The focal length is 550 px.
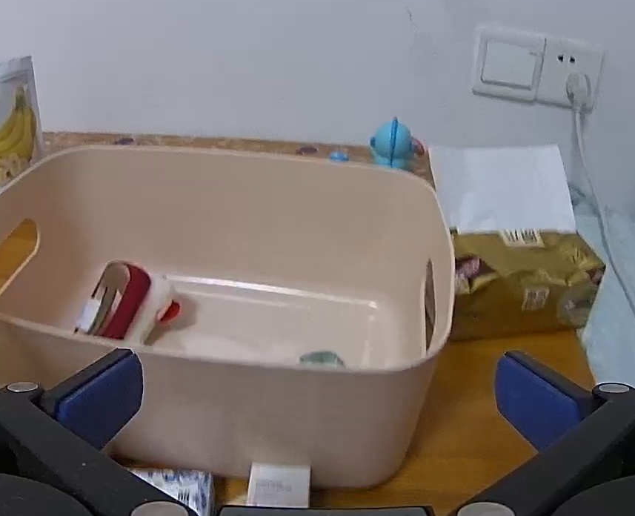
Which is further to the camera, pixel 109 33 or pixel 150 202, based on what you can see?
pixel 109 33

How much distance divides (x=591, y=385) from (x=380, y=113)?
44.5 cm

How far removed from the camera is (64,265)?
1.382 ft

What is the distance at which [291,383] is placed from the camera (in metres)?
0.234

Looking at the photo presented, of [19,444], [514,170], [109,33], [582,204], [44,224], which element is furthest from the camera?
[109,33]

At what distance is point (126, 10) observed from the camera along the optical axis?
0.635 meters

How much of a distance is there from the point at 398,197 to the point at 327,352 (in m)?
0.122

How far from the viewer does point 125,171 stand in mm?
414

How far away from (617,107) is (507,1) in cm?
21.6

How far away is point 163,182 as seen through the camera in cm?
41.6

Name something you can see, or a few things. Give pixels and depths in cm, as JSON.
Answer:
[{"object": "bin", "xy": [302, 418], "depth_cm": 25.0}, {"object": "gold packet", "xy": [524, 277], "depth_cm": 38.8}, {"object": "small white box", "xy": [280, 485], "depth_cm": 26.9}]

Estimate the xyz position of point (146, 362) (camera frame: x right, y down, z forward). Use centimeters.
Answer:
(-7.5, 4.7, 23.4)

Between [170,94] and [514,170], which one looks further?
[170,94]

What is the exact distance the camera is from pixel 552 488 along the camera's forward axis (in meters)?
0.063

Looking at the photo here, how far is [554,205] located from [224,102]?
44.8 centimetres

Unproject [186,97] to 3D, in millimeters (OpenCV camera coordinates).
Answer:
(-175, -211, 699)

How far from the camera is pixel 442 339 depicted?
243mm

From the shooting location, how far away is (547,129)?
2.243ft
